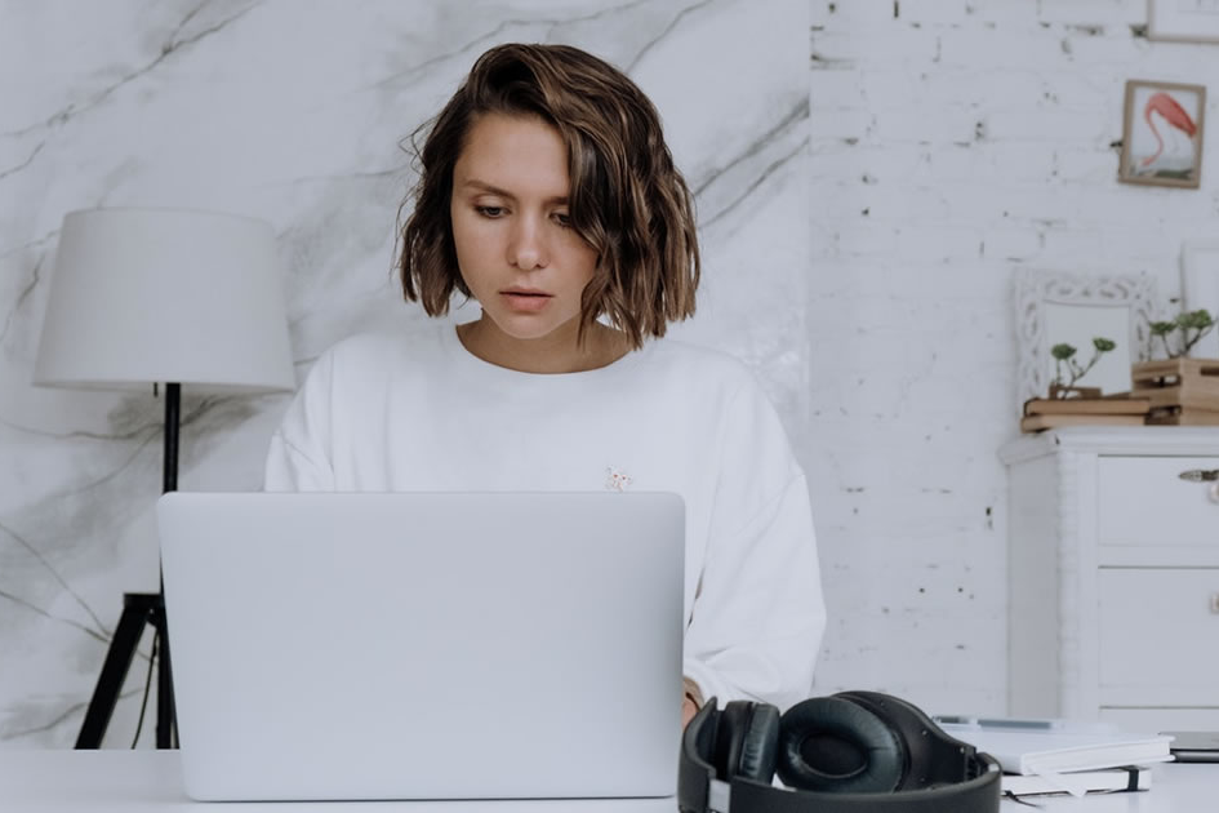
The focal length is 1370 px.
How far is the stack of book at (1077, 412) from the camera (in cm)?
262.9
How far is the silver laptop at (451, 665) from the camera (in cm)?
86.9
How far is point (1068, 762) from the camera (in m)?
1.01
